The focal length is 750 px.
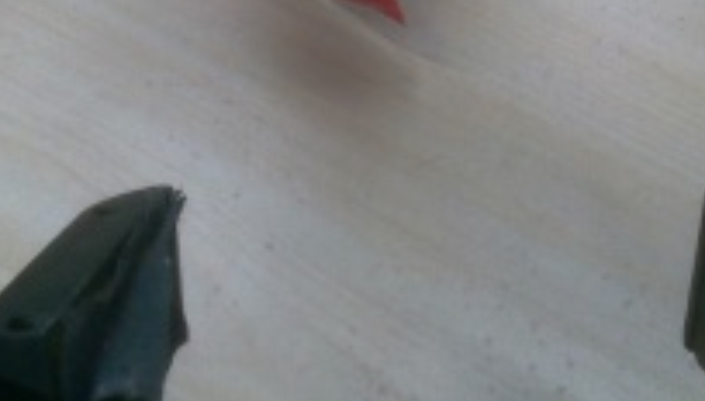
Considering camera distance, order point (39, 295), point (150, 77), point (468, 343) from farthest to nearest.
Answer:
point (150, 77) → point (468, 343) → point (39, 295)

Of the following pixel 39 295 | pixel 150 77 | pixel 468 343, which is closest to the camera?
pixel 39 295

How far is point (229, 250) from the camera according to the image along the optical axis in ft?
0.466

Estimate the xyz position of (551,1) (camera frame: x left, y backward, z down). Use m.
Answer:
(-0.046, -0.171, -0.046)

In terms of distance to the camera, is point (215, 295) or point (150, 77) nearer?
point (215, 295)

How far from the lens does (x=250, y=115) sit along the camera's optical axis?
157mm

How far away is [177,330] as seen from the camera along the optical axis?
0.096 metres

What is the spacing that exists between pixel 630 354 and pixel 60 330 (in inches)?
3.96

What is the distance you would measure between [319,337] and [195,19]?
80 mm

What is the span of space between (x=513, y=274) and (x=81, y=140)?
91 millimetres

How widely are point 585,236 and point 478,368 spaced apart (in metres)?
0.034

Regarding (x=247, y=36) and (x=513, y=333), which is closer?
(x=513, y=333)

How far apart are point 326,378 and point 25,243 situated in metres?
0.063

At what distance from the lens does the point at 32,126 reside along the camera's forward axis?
0.514ft

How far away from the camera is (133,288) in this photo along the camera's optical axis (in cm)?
8.0

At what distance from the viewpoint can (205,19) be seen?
17.0cm

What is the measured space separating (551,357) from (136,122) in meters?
0.094

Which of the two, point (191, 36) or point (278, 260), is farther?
point (191, 36)

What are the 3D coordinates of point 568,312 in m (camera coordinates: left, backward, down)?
(-0.039, -0.135, 0.020)

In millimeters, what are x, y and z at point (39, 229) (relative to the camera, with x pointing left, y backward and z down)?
(60, -145, 6)

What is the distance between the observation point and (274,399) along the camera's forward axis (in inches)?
5.07

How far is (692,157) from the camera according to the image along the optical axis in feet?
0.492

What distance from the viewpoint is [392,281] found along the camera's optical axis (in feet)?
0.455
